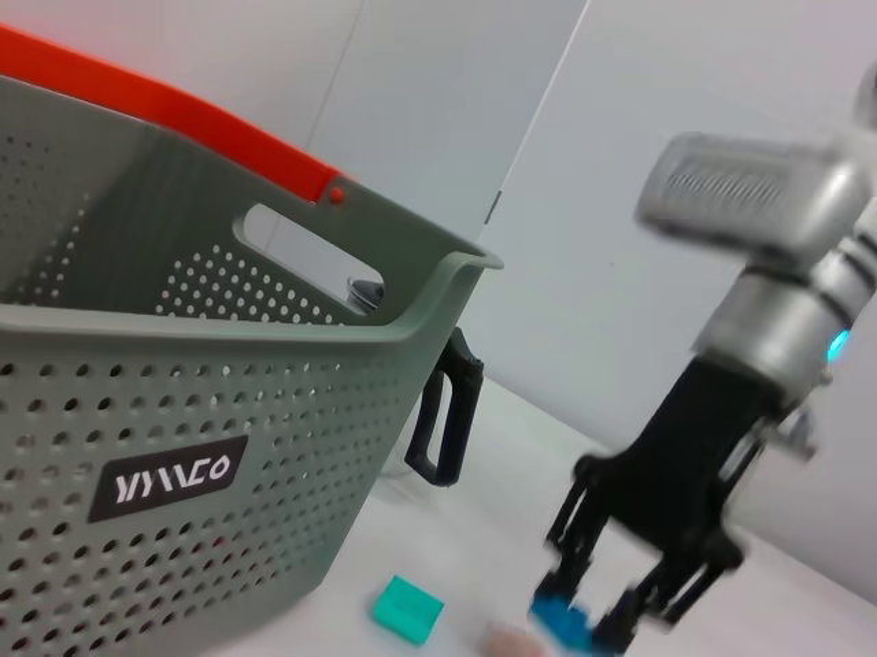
Which side of the teal block at column 406, row 609 needs a block so the orange strip at column 32, row 60 can't slide sideways into it, right or left, from the camera's view? Answer in JSON.
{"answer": "left"}
Suppose the photo is turned upside down. Does the orange strip at column 32, row 60 end up nearer the bottom than the black handle at column 463, row 370? Answer in JSON.
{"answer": "yes"}
Going to the teal block at column 406, row 609 after the orange strip at column 32, row 60, would the gripper head right or left? Answer in JSON.
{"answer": "right"}
